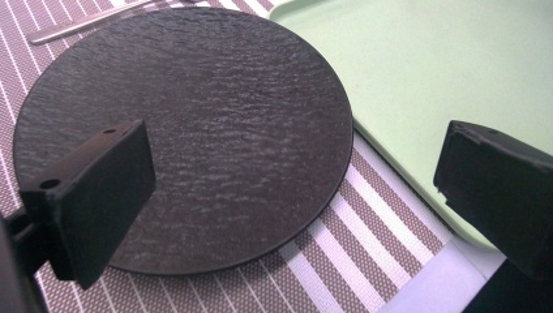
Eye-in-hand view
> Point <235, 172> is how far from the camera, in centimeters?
17.3 cm.
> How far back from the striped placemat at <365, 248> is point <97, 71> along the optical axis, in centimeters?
2.6 cm.
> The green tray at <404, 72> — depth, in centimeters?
25.0 cm.
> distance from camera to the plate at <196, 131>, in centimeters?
18.7 cm.
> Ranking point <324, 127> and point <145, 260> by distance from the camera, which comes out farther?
Point <324, 127>.
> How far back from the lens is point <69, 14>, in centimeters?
24.9 cm.
